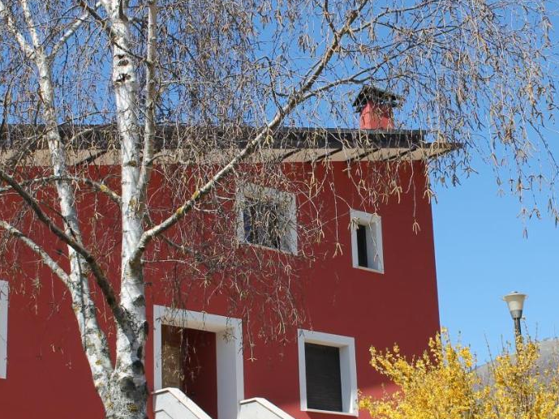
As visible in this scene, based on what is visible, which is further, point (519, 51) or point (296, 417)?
point (296, 417)

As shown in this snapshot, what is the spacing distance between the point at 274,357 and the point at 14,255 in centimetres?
772

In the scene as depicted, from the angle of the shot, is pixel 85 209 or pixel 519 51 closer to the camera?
pixel 519 51

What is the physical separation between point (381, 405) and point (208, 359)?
13.0 feet

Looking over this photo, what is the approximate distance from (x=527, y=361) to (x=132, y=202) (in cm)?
713

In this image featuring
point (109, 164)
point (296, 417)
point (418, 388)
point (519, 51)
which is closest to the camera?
point (519, 51)

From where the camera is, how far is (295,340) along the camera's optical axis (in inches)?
654

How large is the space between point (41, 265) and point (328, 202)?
18.6 feet

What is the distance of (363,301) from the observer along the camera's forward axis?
18.2m

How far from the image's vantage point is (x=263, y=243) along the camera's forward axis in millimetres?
7674

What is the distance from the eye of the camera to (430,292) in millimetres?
19500

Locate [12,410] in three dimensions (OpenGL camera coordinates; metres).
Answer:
(-3.63, -2.74, -13.20)

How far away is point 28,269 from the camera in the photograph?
509 inches

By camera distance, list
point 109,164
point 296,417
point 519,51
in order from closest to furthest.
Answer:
point 519,51 < point 109,164 < point 296,417

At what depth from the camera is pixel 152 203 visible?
27.5 ft

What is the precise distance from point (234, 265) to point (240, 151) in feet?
3.57

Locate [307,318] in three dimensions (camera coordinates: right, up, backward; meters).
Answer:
(0.47, -1.88, -16.54)

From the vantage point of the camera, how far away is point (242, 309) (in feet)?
28.8

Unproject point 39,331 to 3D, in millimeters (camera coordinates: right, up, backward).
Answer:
(-3399, -1737, -13772)

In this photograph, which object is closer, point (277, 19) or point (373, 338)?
point (277, 19)

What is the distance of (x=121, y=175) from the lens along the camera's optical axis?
782cm

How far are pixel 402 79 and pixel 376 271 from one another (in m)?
12.3

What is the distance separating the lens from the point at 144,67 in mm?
7768
